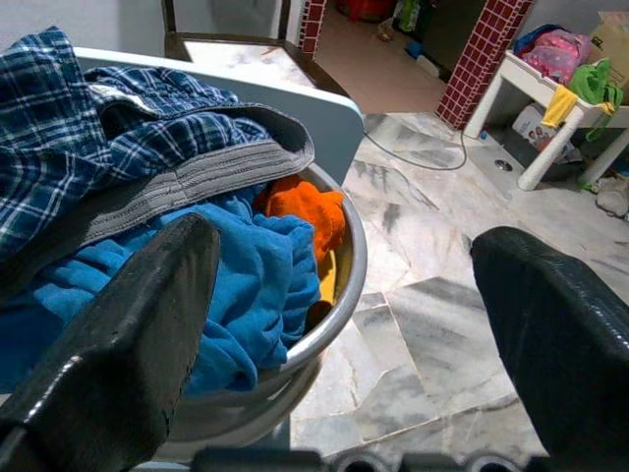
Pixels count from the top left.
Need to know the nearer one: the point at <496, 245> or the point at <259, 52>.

The point at <496, 245>.

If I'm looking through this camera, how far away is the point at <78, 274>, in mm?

Around 233 mm.

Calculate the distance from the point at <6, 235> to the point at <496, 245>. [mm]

Around 237 mm.

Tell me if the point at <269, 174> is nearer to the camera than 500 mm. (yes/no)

Yes.

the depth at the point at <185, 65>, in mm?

Around 463 mm.

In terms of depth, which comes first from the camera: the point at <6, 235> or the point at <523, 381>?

The point at <523, 381>.

